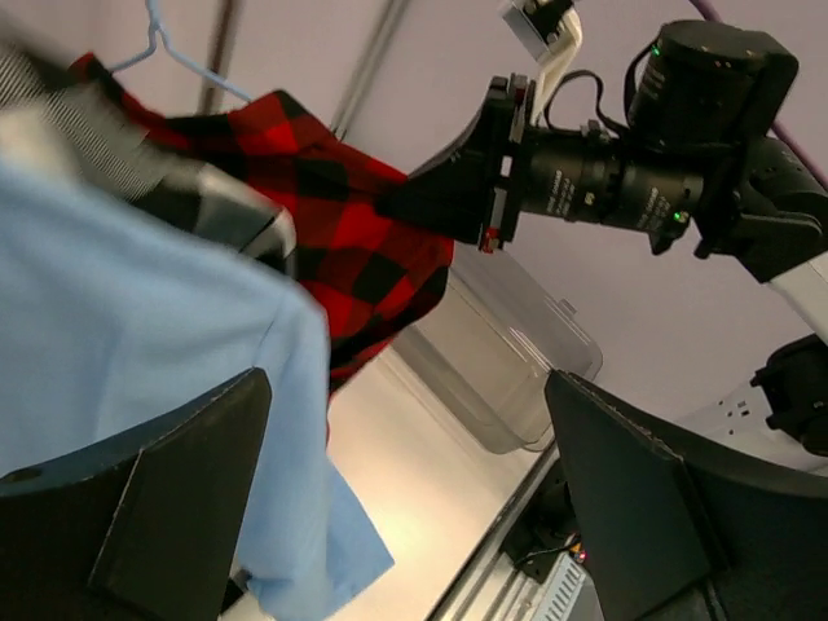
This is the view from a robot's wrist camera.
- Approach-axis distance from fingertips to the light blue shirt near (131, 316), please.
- Roughly 4.1 cm.
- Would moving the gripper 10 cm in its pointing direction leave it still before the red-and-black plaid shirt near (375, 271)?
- Yes
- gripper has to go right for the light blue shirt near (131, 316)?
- No
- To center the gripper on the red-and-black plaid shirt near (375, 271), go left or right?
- Looks like left.
